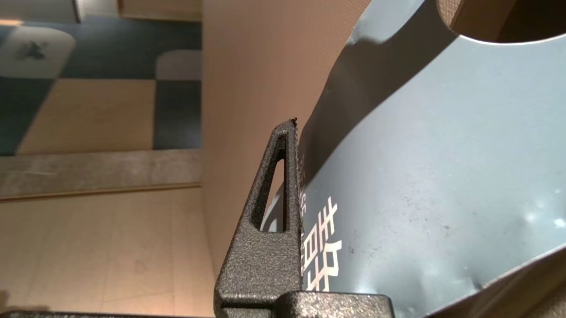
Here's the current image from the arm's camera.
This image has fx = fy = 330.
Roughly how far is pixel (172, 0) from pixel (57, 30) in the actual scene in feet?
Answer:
Around 3.0 ft, point to point.
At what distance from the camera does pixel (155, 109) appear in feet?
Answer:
Maybe 5.7 ft.
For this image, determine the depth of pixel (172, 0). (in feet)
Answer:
Close to 9.0 ft.
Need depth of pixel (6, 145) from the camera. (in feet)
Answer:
About 4.6 ft from the camera.
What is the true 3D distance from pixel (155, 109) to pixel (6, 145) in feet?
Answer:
The distance is about 2.1 ft.
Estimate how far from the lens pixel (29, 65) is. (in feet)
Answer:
6.3 ft or so.
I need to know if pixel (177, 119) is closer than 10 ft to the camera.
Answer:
yep
